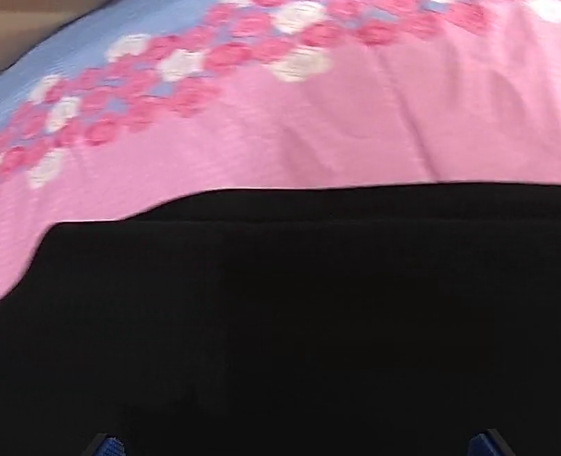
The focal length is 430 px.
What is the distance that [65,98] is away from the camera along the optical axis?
31.4cm

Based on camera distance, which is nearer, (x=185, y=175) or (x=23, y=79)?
(x=185, y=175)

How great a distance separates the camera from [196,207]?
204mm

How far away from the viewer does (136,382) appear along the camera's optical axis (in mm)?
175

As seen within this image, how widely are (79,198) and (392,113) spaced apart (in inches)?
7.62

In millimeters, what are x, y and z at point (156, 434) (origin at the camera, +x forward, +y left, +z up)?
(163, 54, -86)

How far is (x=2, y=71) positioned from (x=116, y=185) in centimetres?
29.7

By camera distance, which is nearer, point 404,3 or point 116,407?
point 116,407

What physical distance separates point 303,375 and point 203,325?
0.158ft

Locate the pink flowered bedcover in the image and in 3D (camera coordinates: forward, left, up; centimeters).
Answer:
(364, 116), at (22.7, -4.5, 6.2)

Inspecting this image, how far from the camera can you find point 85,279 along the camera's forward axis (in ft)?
0.65

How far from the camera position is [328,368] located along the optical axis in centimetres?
16.0

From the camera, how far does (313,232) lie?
0.611 feet

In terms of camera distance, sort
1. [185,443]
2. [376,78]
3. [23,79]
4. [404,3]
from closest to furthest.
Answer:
[185,443], [376,78], [404,3], [23,79]

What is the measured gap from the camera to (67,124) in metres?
0.30

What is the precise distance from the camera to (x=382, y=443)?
0.14 m

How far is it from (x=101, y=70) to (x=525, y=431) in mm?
366

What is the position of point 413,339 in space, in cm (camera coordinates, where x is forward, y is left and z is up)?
(15.7, -5.2, -4.2)

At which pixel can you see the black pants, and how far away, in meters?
(364, 338), 0.162 meters
